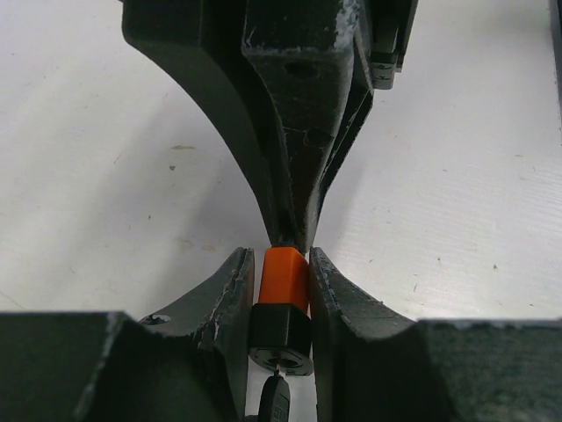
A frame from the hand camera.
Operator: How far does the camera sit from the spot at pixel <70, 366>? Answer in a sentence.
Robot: The spot at pixel <70, 366> sits 1.2 inches from the camera.
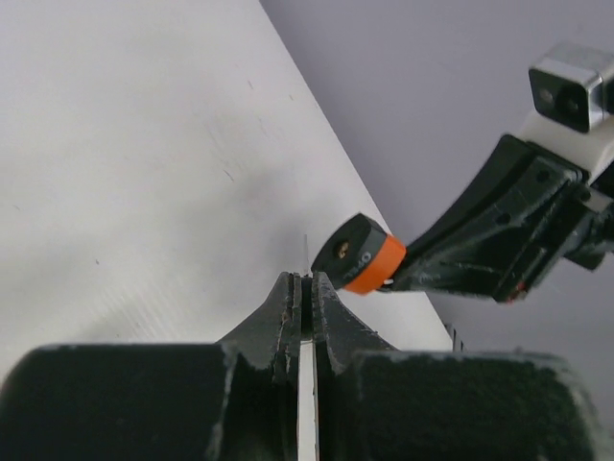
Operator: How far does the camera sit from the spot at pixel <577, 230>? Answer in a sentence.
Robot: The spot at pixel <577, 230> sits 9.3 inches from the camera.
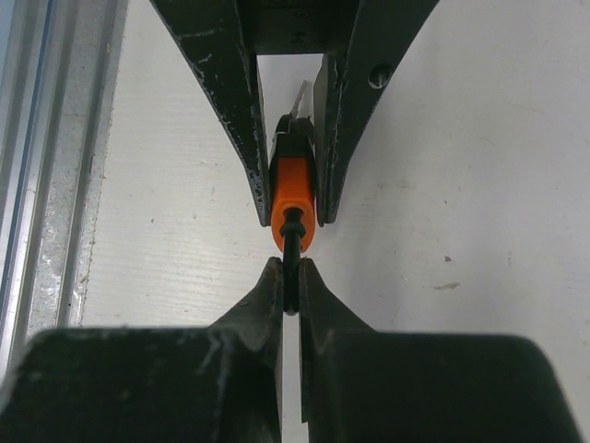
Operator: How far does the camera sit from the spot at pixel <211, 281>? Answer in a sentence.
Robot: The spot at pixel <211, 281> sits 9.1 inches from the camera.
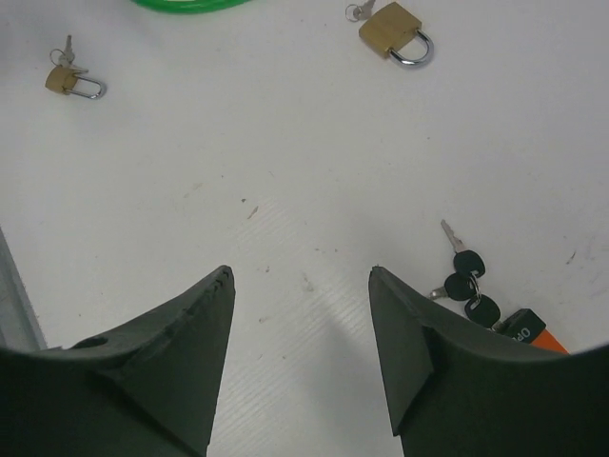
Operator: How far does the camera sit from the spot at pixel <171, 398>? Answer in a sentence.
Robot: The spot at pixel <171, 398> sits 3.1 inches from the camera.
